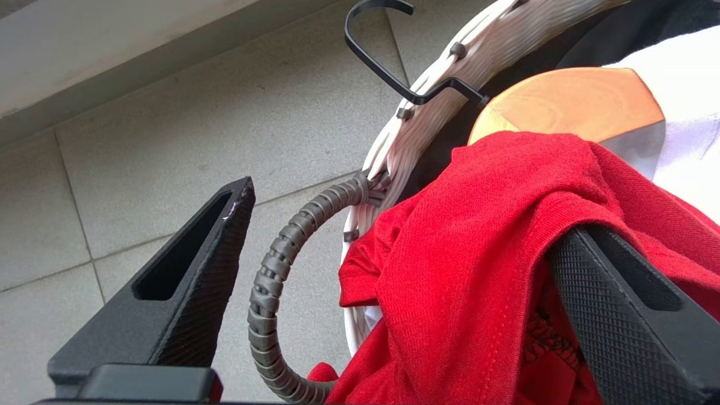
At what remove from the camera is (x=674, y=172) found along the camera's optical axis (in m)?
0.192

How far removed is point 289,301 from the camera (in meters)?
0.582

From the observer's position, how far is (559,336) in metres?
0.129

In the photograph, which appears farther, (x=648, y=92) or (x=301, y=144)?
(x=301, y=144)

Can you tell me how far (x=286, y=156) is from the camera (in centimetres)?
56.9

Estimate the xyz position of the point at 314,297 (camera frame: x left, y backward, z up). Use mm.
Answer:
(69, -580, -144)

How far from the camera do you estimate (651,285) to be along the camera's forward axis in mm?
85

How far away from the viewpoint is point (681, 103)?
18.0cm

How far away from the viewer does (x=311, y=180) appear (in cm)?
57.1

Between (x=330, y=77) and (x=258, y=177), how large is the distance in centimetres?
18.1

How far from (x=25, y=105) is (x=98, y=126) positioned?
0.097 m

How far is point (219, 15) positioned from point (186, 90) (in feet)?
0.527

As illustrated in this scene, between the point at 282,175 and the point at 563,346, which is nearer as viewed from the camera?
the point at 563,346

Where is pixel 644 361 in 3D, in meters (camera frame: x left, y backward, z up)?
(-0.056, -0.074, -0.031)

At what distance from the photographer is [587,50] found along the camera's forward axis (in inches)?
8.93

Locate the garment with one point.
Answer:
(483, 238)

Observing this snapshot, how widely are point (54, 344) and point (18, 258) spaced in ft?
0.517

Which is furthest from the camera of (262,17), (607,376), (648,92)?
(262,17)
